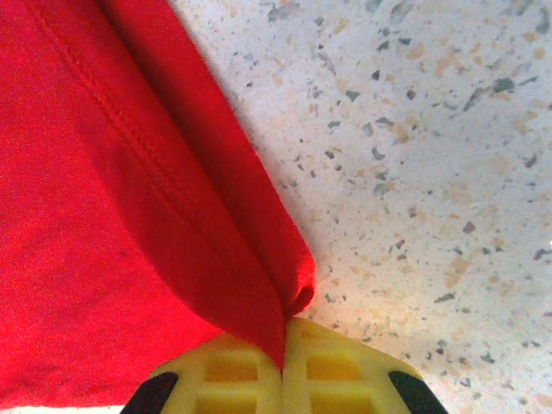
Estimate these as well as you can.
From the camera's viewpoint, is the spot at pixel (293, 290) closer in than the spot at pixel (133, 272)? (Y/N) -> Y
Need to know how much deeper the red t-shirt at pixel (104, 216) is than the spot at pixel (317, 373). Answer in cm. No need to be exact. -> About 4cm further away.
